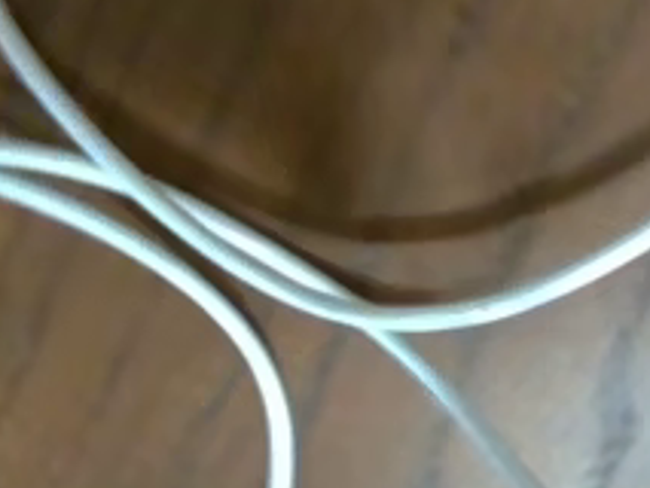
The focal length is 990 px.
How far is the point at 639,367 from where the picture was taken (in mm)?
129

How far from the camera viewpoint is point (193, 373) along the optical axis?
5.56 inches

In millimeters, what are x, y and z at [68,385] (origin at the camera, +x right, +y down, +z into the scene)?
(-36, 21, 145)

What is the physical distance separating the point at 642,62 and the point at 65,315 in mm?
84

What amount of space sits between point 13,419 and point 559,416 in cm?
7.9

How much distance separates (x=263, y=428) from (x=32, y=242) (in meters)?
0.041

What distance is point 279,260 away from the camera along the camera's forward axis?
0.439 ft

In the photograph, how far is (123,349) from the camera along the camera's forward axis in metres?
0.142

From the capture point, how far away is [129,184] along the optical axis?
135 millimetres

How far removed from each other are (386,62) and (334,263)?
27mm

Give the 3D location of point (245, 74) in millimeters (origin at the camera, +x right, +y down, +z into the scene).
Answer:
(-9, -21, 128)

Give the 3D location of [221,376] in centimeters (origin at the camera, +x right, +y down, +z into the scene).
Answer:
(-1.4, 1.9, 14.1)

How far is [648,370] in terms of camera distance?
0.424 ft

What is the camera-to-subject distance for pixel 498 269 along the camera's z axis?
12.9 centimetres

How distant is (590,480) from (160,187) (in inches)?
2.81

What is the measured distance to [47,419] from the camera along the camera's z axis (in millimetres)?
148

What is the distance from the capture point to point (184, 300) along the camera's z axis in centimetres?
13.8

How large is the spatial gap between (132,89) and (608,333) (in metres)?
0.069
